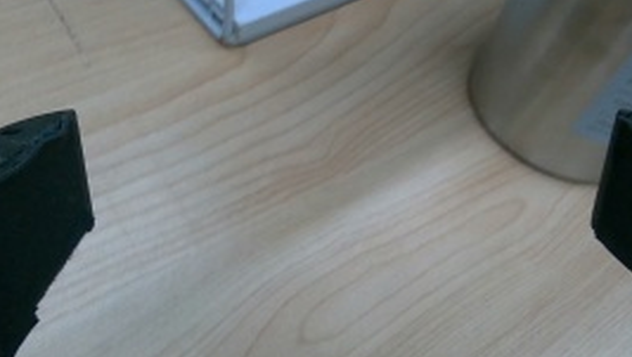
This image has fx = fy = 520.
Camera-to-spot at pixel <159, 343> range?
about 17.0 centimeters
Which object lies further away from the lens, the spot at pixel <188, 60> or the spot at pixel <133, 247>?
the spot at pixel <188, 60>
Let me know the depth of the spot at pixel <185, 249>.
about 18.8 centimeters
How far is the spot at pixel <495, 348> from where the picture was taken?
about 18.3 centimeters
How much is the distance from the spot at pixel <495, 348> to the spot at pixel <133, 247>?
about 13.2 centimeters
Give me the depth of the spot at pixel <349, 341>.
about 17.8 centimeters
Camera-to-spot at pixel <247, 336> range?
about 17.5 centimeters
